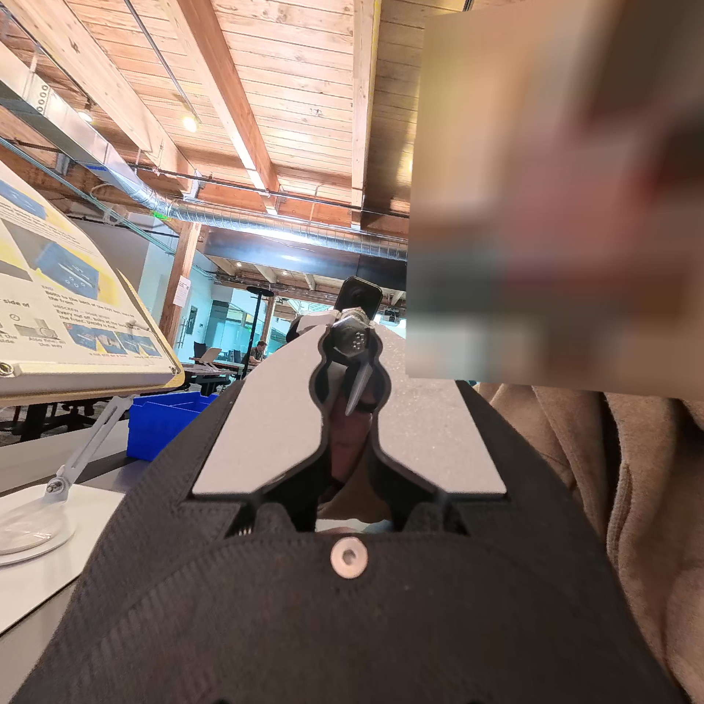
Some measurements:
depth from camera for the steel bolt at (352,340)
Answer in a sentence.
The camera is 136 millimeters from the steel bolt at (352,340).
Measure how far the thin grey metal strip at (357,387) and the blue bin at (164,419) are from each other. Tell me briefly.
Around 454 millimeters.
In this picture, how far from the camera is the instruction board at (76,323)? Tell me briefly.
Close to 309 millimeters.
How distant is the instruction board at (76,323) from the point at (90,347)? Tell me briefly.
Around 30 millimeters.
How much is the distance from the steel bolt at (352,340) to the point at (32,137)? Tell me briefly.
Around 5959 millimeters, point to point.
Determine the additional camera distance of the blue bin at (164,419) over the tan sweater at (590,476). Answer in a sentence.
Depth difference is 255 millimeters.
